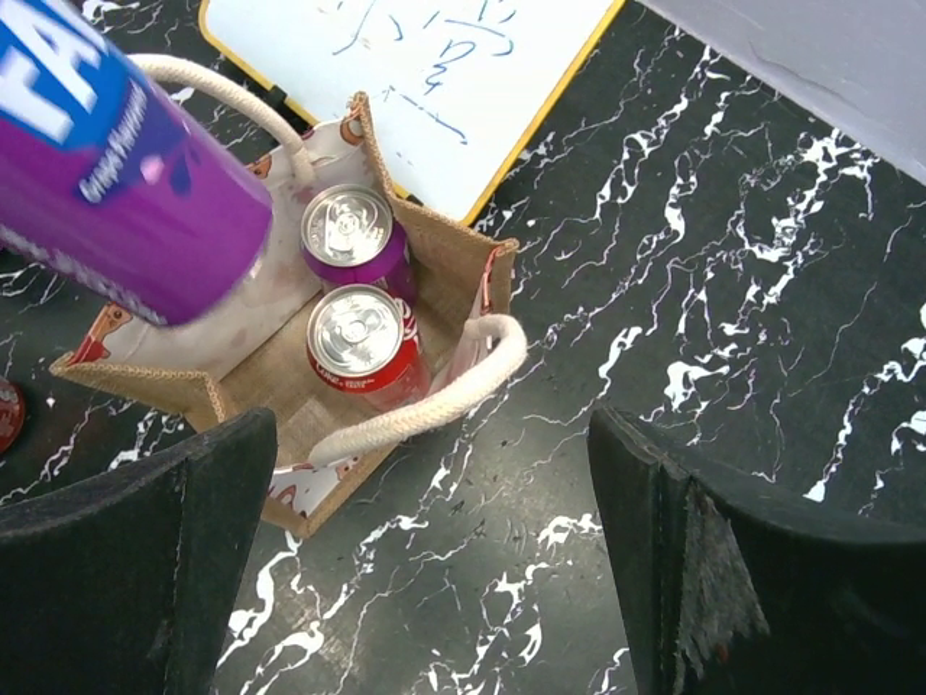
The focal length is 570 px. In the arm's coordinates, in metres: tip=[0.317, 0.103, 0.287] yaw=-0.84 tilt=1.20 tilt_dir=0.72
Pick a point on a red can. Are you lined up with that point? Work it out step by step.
Red can: pixel (362, 336)
Spot straight below the gripper: (434, 436)
Gap right in the image ~ -0.041 m
Gap up in the image ~ 0.077 m
Image right, in the arm's axes = (cos(yaw), sin(yaw)) = (cos(-0.84), sin(-0.84)) = (0.667, -0.745)
Image up, in the arm's axes = (-sin(yaw), cos(yaw)) = (0.745, 0.667)
Move = gap right * image right + gap up * image up = -0.041 * (0.667, -0.745) + 0.077 * (0.745, 0.667) = (0.030, 0.082) m
New position = tip + move = (0.317, 0.103) + (0.030, 0.082) = (0.347, 0.185) m
Distance to move = sqrt(0.030**2 + 0.082**2) = 0.087 m
Lined up (within 0.02 m)? 0.087 >= 0.02, so no
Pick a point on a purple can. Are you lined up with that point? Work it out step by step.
Purple can: pixel (355, 245)
Spot straight below the gripper: (434, 436)
Gap right in the image ~ -0.048 m
Gap up in the image ~ 0.133 m
Image right, in the arm's axes = (cos(yaw), sin(yaw)) = (cos(-0.84), sin(-0.84)) = (0.667, -0.745)
Image up, in the arm's axes = (-sin(yaw), cos(yaw)) = (0.745, 0.667)
Move = gap right * image right + gap up * image up = -0.048 * (0.667, -0.745) + 0.133 * (0.745, 0.667) = (0.067, 0.124) m
New position = tip + move = (0.317, 0.103) + (0.067, 0.124) = (0.384, 0.227) m
Distance to move = sqrt(0.067**2 + 0.124**2) = 0.141 m
Lined up (within 0.02 m)? 0.141 >= 0.02, so no
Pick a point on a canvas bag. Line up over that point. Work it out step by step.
Canvas bag: pixel (336, 440)
Spot straight below the gripper: (434, 436)
Gap right in the image ~ -0.034 m
Gap up in the image ~ 0.002 m
Image right, in the arm's axes = (cos(yaw), sin(yaw)) = (cos(-0.84), sin(-0.84)) = (0.667, -0.745)
Image up, in the arm's axes = (-sin(yaw), cos(yaw)) = (0.745, 0.667)
Move = gap right * image right + gap up * image up = -0.034 * (0.667, -0.745) + 0.002 * (0.745, 0.667) = (-0.021, 0.027) m
New position = tip + move = (0.317, 0.103) + (-0.021, 0.027) = (0.296, 0.130) m
Distance to move = sqrt((-0.021)**2 + 0.027**2) = 0.034 m
Lined up before moving (within 0.02 m)? 0.034 >= 0.02, so no
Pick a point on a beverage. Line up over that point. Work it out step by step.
Beverage: pixel (123, 196)
Spot straight below the gripper: (434, 436)
Gap right in the image ~ -0.085 m
Gap up in the image ~ 0.059 m
Image right, in the arm's axes = (cos(yaw), sin(yaw)) = (cos(-0.84), sin(-0.84)) = (0.667, -0.745)
Image up, in the arm's axes = (-sin(yaw), cos(yaw)) = (0.745, 0.667)
Move = gap right * image right + gap up * image up = -0.085 * (0.667, -0.745) + 0.059 * (0.745, 0.667) = (-0.013, 0.103) m
New position = tip + move = (0.317, 0.103) + (-0.013, 0.103) = (0.304, 0.206) m
Distance to move = sqrt((-0.013)**2 + 0.103**2) = 0.104 m
Lined up before moving (within 0.02 m)? 0.104 >= 0.02, so no
